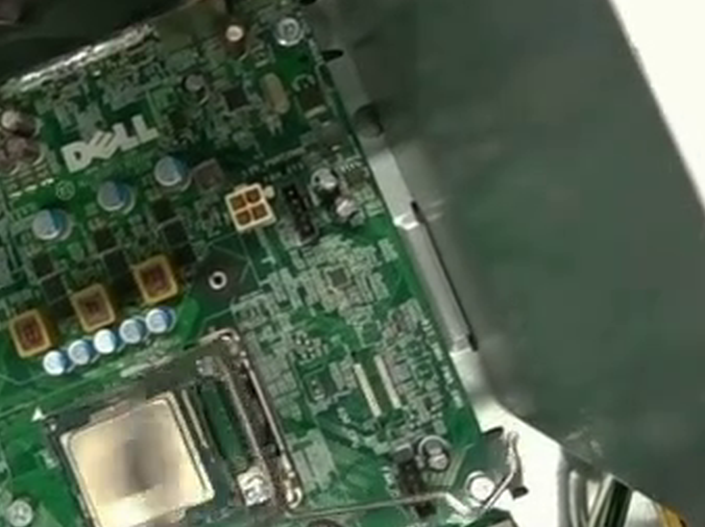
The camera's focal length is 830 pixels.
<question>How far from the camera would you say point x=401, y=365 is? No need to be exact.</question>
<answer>From where the picture was taken, point x=401, y=365 is about 23 centimeters away.</answer>
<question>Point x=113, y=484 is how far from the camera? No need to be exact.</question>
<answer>In camera coordinates, point x=113, y=484 has a depth of 21 centimeters.</answer>
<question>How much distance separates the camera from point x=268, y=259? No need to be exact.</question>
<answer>Judging by eye, point x=268, y=259 is 22 centimeters from the camera.</answer>
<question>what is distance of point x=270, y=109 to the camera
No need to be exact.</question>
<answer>Point x=270, y=109 has a depth from the camera of 22 centimeters.</answer>
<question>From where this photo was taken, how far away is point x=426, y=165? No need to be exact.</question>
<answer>The camera sees point x=426, y=165 at a depth of 20 centimeters.</answer>
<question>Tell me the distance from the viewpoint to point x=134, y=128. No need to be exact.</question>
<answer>Measured from the camera, point x=134, y=128 is 22 centimeters away.</answer>
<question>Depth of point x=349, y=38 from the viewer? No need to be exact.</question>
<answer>Measured from the camera, point x=349, y=38 is 23 centimeters away.</answer>
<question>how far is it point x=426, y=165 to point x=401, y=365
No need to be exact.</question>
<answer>As the crow flies, point x=426, y=165 to point x=401, y=365 is 6 centimeters.</answer>
